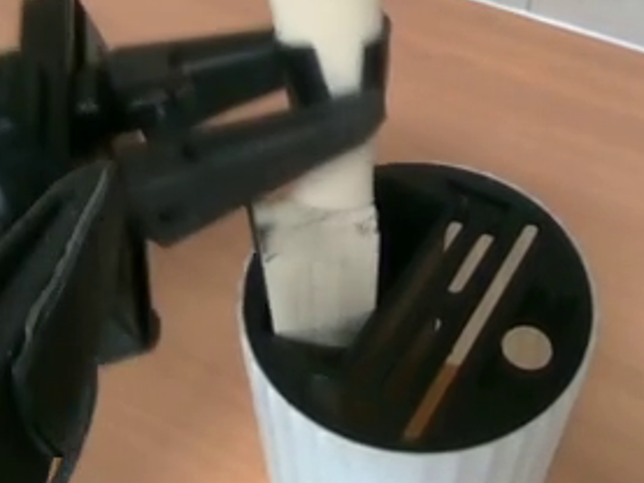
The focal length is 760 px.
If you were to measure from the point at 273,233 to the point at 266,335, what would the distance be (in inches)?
2.16

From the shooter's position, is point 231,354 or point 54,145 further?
point 231,354

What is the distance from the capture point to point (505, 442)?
30.5 cm

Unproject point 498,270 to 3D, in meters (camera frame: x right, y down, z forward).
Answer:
(0.079, 0.013, 0.335)

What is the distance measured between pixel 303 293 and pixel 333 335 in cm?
2.7

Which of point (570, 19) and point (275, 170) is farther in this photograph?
point (570, 19)

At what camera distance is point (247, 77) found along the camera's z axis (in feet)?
0.88

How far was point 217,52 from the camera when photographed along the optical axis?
268mm

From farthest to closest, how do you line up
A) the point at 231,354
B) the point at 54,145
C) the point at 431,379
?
the point at 231,354, the point at 431,379, the point at 54,145

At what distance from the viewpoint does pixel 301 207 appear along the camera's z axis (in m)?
0.30

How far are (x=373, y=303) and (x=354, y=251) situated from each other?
35 millimetres

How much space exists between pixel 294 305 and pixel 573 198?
31.7 centimetres

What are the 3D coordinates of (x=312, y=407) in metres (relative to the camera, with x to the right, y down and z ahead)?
(-0.003, 0.069, 0.319)

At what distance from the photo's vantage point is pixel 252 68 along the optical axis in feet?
0.88

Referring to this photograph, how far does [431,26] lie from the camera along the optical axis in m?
0.72

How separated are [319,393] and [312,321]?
1.23 inches

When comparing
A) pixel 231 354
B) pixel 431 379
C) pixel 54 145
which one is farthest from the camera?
pixel 231 354

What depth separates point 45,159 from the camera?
22.7cm

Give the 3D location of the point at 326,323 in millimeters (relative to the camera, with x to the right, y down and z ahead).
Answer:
(3, 36, 334)

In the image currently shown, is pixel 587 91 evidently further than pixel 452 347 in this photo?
Yes

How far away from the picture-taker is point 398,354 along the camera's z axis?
0.32 meters

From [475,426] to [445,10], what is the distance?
51.5cm

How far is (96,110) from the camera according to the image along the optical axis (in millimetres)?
254
